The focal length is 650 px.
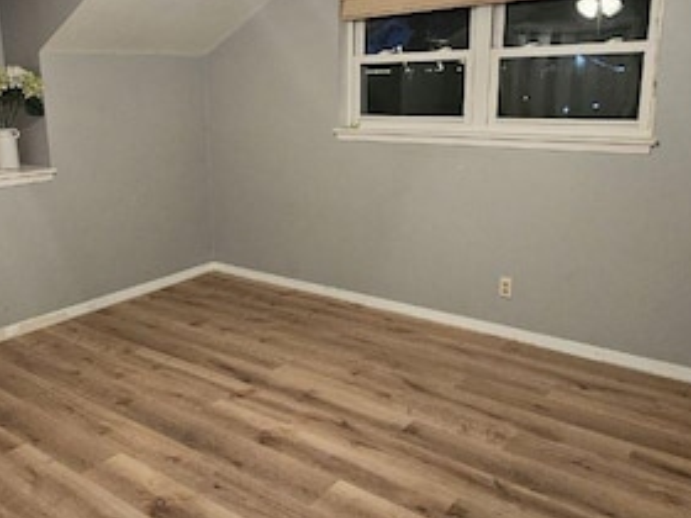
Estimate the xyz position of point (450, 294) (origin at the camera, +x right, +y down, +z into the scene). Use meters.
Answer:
(0.57, 0.19, 3.76)

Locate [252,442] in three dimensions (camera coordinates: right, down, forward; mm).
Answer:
(-375, 716, 2566)

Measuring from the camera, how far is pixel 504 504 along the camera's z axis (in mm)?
2251

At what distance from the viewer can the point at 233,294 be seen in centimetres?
429

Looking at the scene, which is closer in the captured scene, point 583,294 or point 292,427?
point 292,427

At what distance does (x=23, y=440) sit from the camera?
250 centimetres

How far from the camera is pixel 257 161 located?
432cm

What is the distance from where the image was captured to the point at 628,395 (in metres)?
3.02

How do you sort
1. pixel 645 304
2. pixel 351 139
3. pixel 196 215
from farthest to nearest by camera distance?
pixel 196 215 → pixel 351 139 → pixel 645 304

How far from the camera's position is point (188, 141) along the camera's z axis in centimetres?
441

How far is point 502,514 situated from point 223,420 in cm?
116

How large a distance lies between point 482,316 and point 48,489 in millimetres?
2349

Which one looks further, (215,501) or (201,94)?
(201,94)

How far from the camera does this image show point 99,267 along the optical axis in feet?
13.1

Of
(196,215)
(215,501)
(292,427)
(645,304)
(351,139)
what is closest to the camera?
(215,501)

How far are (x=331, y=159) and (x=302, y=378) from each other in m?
1.47

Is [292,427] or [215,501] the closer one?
[215,501]

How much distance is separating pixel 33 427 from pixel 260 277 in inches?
84.4

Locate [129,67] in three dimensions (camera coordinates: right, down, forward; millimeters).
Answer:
(-1353, -1190, 3901)

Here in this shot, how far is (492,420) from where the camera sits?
278cm

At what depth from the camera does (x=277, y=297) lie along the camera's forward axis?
4255mm

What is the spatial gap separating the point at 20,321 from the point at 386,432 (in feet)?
7.25

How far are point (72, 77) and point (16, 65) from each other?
0.32 metres
